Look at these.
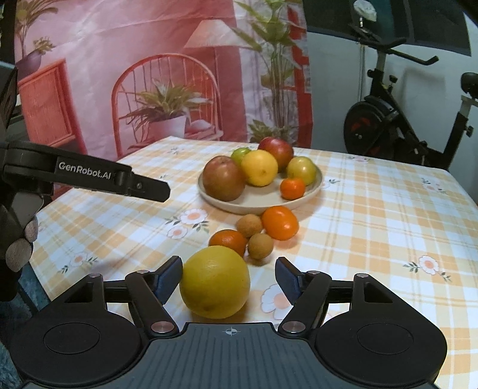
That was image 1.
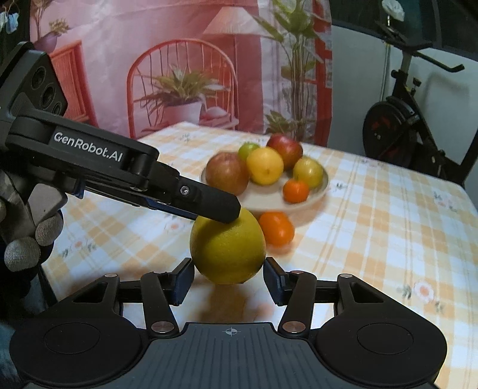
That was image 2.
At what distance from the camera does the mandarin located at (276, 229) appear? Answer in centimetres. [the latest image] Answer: 22.9 cm
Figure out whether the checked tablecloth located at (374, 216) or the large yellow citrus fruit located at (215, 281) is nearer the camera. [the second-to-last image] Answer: The large yellow citrus fruit
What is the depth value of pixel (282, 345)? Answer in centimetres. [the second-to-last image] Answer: 4.7 cm
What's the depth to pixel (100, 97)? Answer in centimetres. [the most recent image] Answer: 60.8 cm
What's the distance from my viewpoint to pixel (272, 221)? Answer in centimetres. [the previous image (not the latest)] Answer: 24.0 cm
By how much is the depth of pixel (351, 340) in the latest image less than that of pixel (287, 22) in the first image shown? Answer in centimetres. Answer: 67.4 cm
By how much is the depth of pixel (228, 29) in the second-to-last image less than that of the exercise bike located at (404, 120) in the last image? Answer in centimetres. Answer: 18.5 cm
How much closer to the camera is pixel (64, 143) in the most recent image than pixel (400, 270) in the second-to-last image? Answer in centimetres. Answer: 10.1 cm
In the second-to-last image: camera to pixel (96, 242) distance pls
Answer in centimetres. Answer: 28.0 cm
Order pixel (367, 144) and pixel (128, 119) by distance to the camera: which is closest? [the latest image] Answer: Pixel (128, 119)
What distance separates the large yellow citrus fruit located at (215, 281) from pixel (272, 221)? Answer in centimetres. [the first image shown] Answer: 12.4 cm
